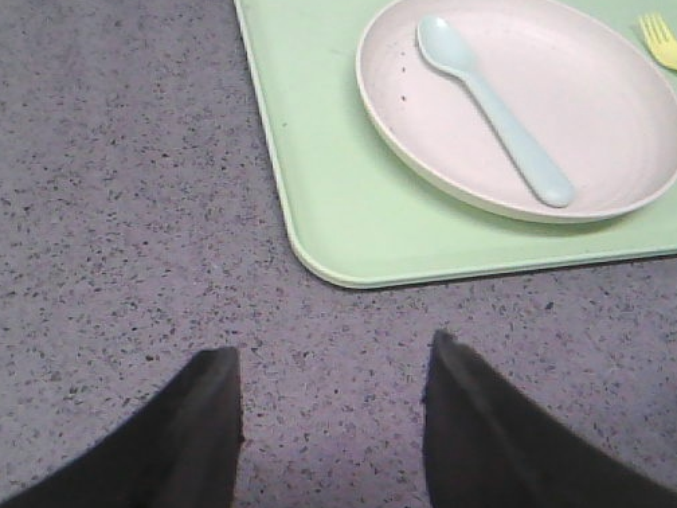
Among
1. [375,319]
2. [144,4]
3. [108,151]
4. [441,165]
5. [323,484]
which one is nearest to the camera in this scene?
[323,484]

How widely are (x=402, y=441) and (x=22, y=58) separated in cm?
29.7

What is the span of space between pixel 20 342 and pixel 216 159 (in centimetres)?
13.5

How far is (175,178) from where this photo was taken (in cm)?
34.3

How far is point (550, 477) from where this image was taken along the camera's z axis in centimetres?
7.4

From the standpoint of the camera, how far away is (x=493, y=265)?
0.326 metres

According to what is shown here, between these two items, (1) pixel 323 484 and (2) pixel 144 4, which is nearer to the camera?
(1) pixel 323 484

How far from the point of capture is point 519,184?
36.9 cm

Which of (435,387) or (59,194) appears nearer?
(435,387)

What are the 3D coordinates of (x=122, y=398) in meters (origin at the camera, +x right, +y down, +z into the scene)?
(-0.088, 0.059, 0.272)

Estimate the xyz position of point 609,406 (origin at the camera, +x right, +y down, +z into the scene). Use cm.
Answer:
(12.4, 7.0, 30.7)

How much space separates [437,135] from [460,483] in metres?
0.308

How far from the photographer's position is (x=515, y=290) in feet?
1.104

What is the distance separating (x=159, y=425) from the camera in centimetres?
8.8

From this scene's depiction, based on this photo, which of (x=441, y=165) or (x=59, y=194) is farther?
(x=441, y=165)

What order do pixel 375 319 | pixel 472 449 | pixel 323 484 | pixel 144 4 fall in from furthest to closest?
pixel 144 4, pixel 375 319, pixel 323 484, pixel 472 449

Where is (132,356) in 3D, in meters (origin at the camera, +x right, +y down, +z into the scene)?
(-0.088, 0.044, 0.283)

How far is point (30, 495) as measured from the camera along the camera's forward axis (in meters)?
0.071

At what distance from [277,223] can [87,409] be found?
0.125 m

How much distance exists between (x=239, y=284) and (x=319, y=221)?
0.182ft

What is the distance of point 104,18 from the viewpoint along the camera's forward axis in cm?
40.7

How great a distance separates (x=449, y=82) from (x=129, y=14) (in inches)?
8.12

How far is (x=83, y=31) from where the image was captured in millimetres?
397
